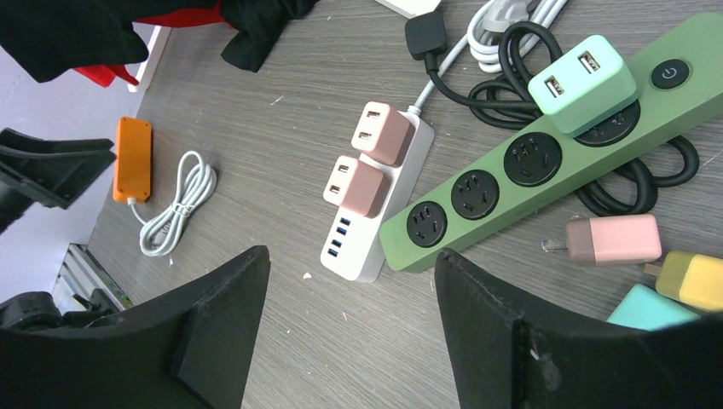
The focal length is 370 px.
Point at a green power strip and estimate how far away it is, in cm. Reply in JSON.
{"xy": [679, 61], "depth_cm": 19.1}
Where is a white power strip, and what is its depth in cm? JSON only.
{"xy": [352, 253], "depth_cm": 33.0}
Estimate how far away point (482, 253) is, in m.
0.295
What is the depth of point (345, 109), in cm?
41.3
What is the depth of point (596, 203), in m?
0.247
